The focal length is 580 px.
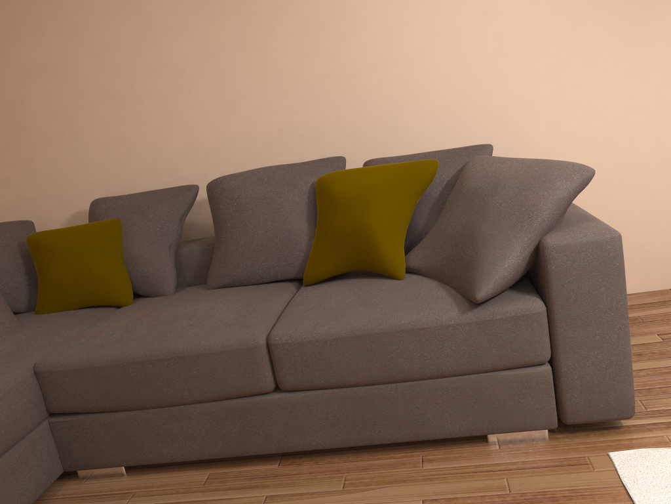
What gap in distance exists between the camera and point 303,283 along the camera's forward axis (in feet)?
9.64

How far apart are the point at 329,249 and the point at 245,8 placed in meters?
1.60

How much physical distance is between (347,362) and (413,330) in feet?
0.90

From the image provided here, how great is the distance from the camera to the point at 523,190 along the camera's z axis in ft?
6.87

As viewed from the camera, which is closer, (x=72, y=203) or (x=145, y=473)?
(x=145, y=473)

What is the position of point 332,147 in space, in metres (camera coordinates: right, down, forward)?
(-0.02, -0.61, 3.43)

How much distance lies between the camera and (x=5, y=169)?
12.3 feet

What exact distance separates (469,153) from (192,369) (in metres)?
1.53

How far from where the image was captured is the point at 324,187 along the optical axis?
2.74 m

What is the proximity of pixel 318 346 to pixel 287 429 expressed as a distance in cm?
38

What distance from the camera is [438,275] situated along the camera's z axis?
234cm

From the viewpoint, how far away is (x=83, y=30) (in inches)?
136

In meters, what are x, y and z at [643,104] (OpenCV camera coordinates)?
(1.66, -0.80, 3.14)

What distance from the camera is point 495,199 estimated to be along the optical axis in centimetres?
216

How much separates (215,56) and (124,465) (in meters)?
2.26

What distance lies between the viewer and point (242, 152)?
11.5 ft

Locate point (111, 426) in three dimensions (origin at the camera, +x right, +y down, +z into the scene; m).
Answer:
(-0.92, 0.71, 2.38)

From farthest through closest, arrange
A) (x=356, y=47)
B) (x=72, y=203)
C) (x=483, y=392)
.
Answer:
(x=72, y=203)
(x=356, y=47)
(x=483, y=392)

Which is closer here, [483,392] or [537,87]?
[483,392]

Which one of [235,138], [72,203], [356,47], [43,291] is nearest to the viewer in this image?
[43,291]

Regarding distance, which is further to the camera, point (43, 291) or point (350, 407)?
point (43, 291)

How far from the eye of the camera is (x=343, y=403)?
86.8 inches

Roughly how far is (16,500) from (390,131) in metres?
2.52
